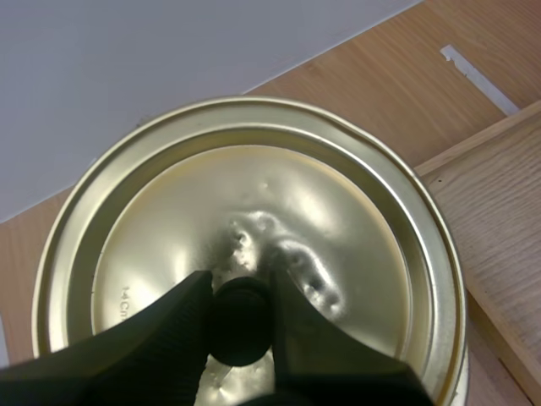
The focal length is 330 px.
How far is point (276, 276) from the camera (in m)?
0.121
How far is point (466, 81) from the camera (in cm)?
28.3
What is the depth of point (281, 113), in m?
0.137
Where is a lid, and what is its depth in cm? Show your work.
Position in the image: (228, 185)
Edges: (59, 215), (457, 263)
Size in the image = √((457 - 59)² + (263 - 215)²) = 401 px
Physical size ≈ 16.2 cm
Depth = focal length · physical size / size in the image = 330 · 16.2 / 401 = 13.3 cm
